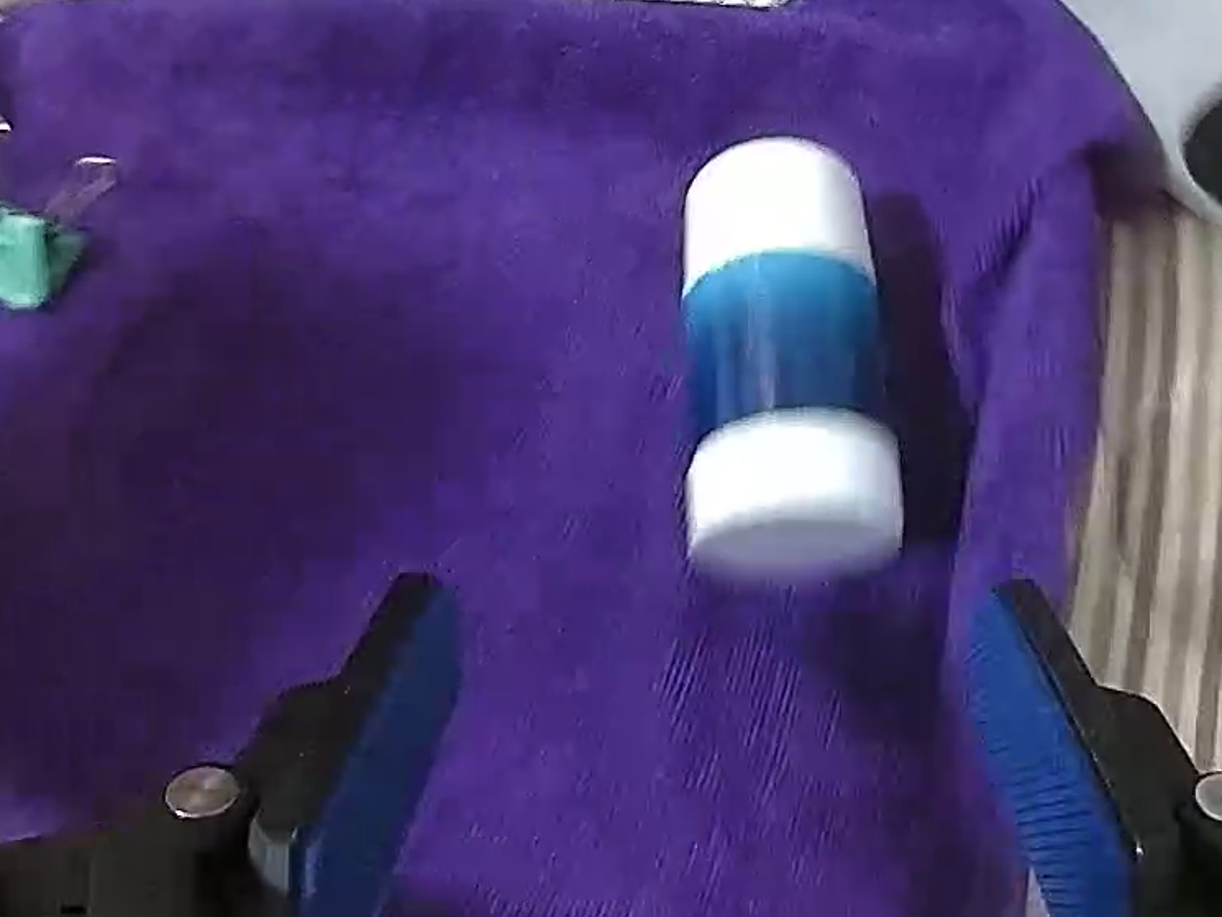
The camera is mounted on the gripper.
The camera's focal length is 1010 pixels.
For the container at (789, 355) to get to the towel at (404, 404), it must be dragged across the image to the left.
If the towel at (404, 404) were picked up and set down at the clip, it would have traveled across the image to the left.
Sliding the towel at (404, 404) over to the clip would move it in the image in this vertical direction: up.
